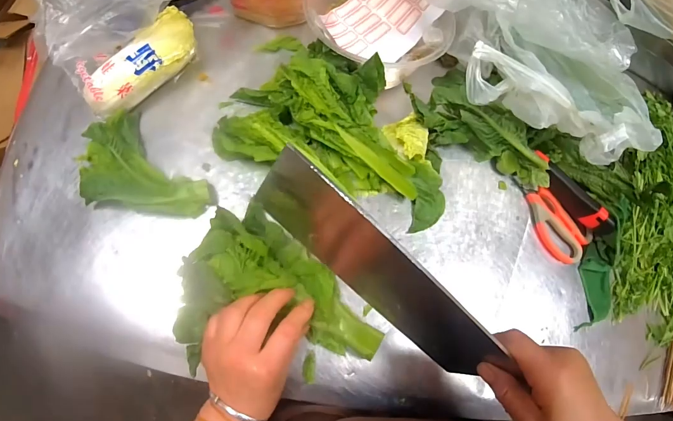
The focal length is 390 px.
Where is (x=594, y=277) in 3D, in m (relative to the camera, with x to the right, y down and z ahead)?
(0.344, 0.079, 0.427)

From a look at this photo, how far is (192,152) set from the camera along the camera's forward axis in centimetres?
42.5

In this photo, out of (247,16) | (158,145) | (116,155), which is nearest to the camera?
(116,155)

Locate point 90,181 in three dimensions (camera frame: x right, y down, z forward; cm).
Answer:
(-26.3, -3.8, 35.7)

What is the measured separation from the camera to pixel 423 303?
0.41 metres

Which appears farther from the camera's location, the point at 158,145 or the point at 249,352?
the point at 158,145

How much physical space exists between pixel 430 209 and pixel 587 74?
30.8cm

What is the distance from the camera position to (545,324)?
1.350 ft

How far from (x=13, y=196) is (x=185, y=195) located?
0.27 m

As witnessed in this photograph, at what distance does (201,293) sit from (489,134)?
1.190 feet

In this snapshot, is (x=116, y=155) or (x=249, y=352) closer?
(x=249, y=352)

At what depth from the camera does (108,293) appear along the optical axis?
37.7 centimetres

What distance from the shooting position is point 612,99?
42.7 cm

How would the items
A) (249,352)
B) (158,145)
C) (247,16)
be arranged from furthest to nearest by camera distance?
1. (247,16)
2. (158,145)
3. (249,352)

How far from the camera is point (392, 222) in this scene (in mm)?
426

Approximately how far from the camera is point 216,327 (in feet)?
1.05

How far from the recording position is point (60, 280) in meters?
0.37

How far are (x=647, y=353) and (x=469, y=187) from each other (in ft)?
1.26

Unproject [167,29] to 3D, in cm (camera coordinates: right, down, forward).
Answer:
(-20.0, -22.5, 40.1)

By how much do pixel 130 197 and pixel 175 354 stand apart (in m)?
0.18

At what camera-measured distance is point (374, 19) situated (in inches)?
17.26

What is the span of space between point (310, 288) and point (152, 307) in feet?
0.59
